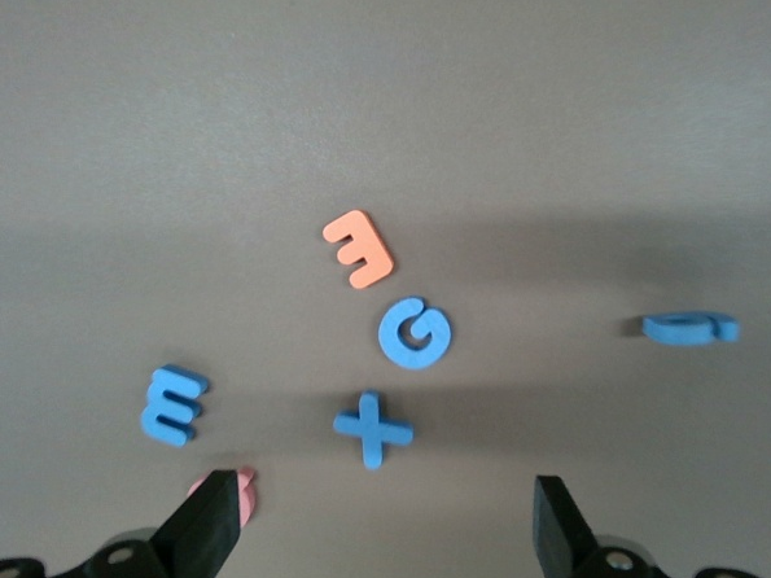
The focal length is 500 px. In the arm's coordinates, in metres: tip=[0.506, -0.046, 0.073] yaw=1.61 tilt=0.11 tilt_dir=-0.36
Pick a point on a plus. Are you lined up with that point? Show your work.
Plus: at (372, 428)
Where the gripper would land: (404, 404)
Error right in the image ≈ -0.014 m
Error up in the image ≈ -0.009 m
Image right, in the arm's axes = (cos(yaw), sin(yaw)) = (cos(1.61), sin(1.61)) = (-0.039, 0.999)
Image up, in the arm's axes = (-sin(yaw), cos(yaw)) = (-0.999, -0.039)
Move = error right * image right + error up * image up = -0.014 * (-0.039, 0.999) + (-0.009) * (-0.999, -0.039) = (0.010, -0.014) m
Goal = tip + move = (0.506, -0.046) + (0.010, -0.014) = (0.516, -0.060) m
Distance to move = sqrt(0.010^2 + (-0.014)^2) = 0.017 m
Lined up (within 0.02 m)? 0.017 < 0.02, so yes
